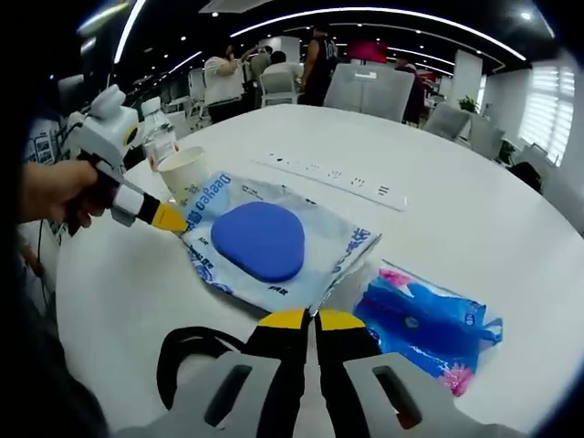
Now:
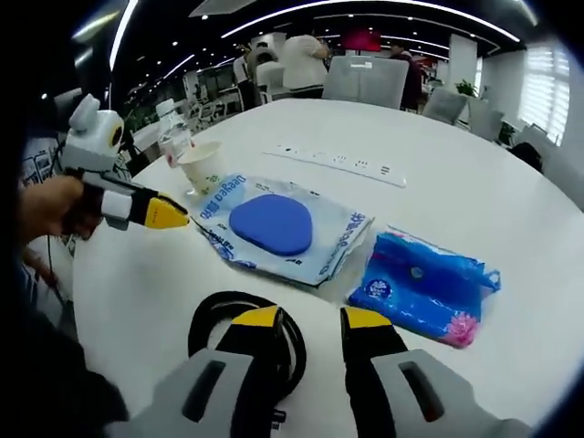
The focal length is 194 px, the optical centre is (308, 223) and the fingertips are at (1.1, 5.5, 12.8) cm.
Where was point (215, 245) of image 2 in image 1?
[194, 262]
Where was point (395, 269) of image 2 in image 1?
[387, 318]
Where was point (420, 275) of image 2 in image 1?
[415, 325]
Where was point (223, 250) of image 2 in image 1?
[201, 269]
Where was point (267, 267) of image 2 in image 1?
[245, 296]
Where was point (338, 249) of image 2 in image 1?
[330, 276]
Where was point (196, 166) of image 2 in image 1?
[177, 174]
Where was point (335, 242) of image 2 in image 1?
[330, 266]
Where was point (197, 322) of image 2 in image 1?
[165, 354]
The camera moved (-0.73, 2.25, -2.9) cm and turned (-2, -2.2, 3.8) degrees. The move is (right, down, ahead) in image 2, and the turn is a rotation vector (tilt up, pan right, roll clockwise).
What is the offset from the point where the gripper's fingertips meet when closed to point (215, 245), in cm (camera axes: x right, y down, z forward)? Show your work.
Match in image 1: (194, 262)
Lens distortion: too large to triangulate
Depth ≈ 21.2 cm
Right of the camera ≈ -11.1 cm
Down from the camera ≈ 2.6 cm
Offset = (right, down, depth) - fingertips = (-11.1, 2.6, 21.2) - (1.1, 5.5, 12.8) = (-12.2, -2.9, 8.4) cm
Would closing now pinch that exact spot? no
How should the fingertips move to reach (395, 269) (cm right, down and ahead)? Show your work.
Match in image 1: (387, 318)
Lens distortion: too large to triangulate
Depth ≈ 16.0 cm
Right of the camera ≈ 7.9 cm
Down from the camera ≈ 4.1 cm
Offset = (right, down, depth) - fingertips = (7.9, 4.1, 16.0) - (1.1, 5.5, 12.8) = (6.8, -1.4, 3.2) cm
Would closing now pinch that exact spot? no
